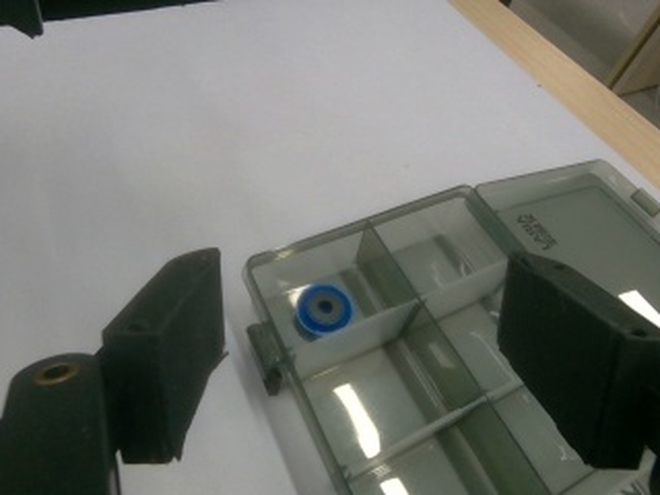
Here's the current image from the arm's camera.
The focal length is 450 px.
(1) Which of the surface at column 440, row 411 or the surface at column 446, row 97 is the shorter distance from the camera? Format: JSON
Solution: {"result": "surface at column 440, row 411"}
(2) Tell me the distance between the camera and the surface at column 609, row 238. Give it in cm. Format: JSON
Solution: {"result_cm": 28.5}
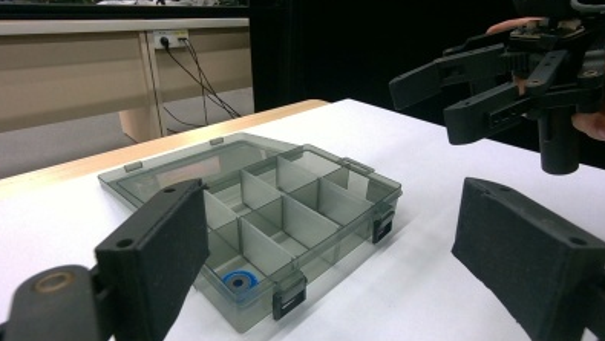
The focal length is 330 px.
(3) Which of the surface at column 235, row 288 or the surface at column 215, row 214 is the shorter distance from the camera? Format: JSON
Solution: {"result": "surface at column 235, row 288"}
(4) Tell me the distance between the camera and the surface at column 107, row 141. Give it in cm. Format: JSON
Solution: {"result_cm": 195.7}
